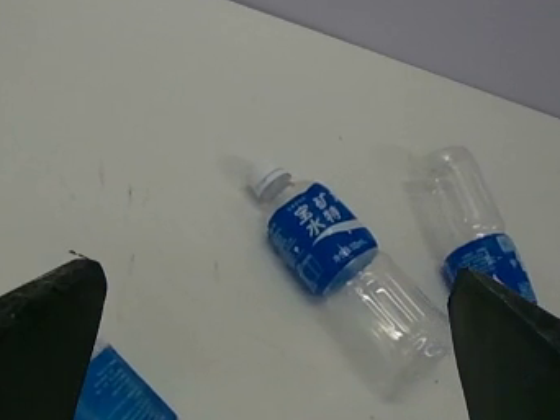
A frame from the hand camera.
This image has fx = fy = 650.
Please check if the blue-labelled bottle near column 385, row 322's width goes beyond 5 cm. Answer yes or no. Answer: yes
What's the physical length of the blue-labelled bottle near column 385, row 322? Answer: My estimate is 21.9 cm.
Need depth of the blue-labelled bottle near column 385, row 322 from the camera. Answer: I'd estimate 52.9 cm.
